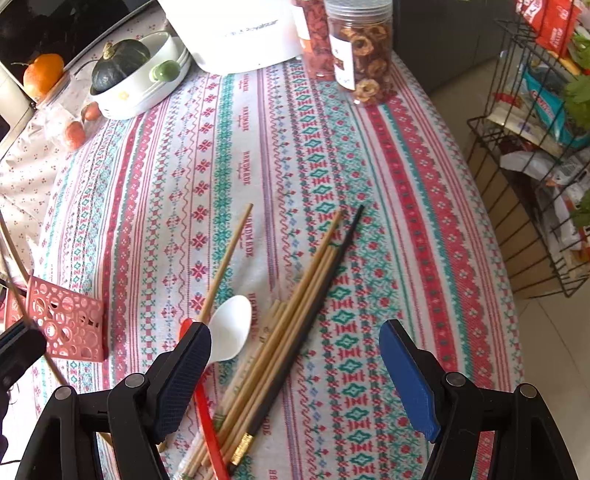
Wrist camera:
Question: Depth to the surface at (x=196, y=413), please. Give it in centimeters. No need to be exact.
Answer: 18

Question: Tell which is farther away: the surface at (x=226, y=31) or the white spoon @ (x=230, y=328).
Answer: surface at (x=226, y=31)

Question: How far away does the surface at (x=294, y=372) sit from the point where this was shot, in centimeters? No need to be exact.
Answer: 18

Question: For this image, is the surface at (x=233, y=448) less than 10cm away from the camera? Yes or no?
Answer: no

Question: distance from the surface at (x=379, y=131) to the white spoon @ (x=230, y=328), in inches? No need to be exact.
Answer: 9

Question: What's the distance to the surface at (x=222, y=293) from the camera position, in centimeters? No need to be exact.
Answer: 21

